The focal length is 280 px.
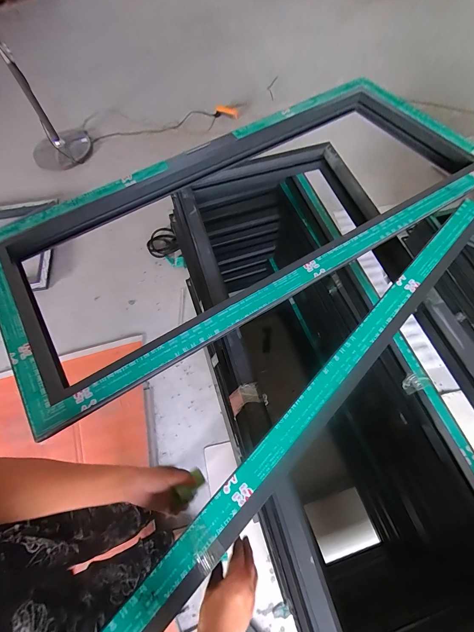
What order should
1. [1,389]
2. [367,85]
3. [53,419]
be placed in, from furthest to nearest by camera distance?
[1,389], [367,85], [53,419]

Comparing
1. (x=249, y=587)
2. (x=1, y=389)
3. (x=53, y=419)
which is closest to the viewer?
(x=249, y=587)

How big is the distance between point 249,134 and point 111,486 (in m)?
1.006

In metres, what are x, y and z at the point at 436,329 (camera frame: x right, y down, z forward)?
(0.486, 0.040, 0.681)

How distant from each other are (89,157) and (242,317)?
91.05 inches

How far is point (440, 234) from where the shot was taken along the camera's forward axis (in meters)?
0.694

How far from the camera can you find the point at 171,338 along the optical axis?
585 millimetres

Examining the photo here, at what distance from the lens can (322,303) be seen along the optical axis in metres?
1.125

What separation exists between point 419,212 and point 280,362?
2.893 feet

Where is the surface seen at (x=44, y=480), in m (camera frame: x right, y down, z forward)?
(-0.273, 0.236, 0.375)

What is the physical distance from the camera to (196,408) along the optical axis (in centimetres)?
132.7

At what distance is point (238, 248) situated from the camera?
4.374 feet

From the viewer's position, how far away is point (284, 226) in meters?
1.308

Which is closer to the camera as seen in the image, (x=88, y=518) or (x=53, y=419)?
(x=53, y=419)

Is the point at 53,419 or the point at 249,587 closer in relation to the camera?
the point at 249,587

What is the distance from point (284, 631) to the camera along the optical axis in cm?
90.8

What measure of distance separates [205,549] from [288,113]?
1.180 meters

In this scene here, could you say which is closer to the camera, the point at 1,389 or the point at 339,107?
the point at 339,107

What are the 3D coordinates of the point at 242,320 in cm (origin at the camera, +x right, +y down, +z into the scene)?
(1.2, 1.5, 59.9)

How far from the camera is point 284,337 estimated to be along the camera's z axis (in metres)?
1.453

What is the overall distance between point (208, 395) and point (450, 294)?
129.0 centimetres

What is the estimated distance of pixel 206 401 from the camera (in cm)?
133.7

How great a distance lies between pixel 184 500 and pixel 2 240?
780 mm
